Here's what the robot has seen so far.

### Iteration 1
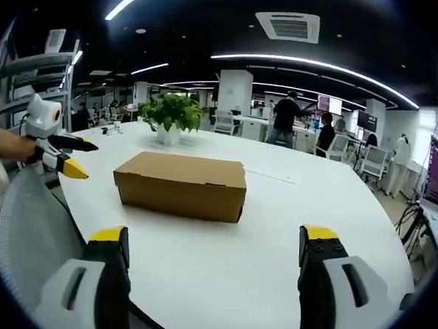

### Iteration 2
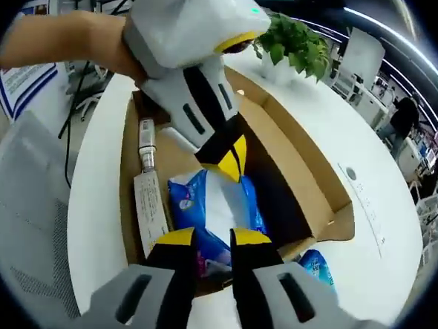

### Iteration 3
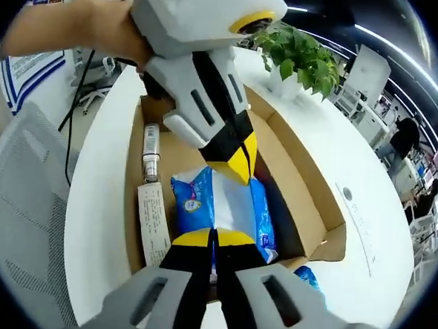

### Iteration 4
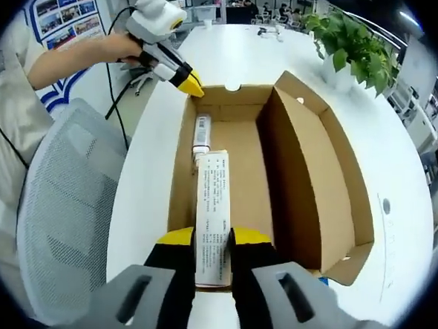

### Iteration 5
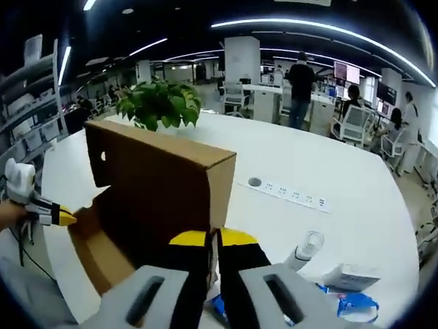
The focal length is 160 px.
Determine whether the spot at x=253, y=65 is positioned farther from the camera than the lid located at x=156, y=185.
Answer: Yes.
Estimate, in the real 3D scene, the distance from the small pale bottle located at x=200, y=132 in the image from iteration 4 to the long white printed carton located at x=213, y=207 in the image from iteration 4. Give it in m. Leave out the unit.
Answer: 0.17
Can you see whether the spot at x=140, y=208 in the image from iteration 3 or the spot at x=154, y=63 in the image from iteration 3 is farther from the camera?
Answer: spot at x=140, y=208 in the image from iteration 3
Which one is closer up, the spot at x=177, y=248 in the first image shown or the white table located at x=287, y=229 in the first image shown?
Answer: spot at x=177, y=248 in the first image shown
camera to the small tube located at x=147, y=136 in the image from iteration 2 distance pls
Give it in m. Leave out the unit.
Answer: 0.24
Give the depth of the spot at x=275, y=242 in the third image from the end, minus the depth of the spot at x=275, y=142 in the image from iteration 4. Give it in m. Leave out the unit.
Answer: -0.10
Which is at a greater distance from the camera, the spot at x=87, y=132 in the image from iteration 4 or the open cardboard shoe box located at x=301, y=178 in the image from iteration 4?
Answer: spot at x=87, y=132 in the image from iteration 4
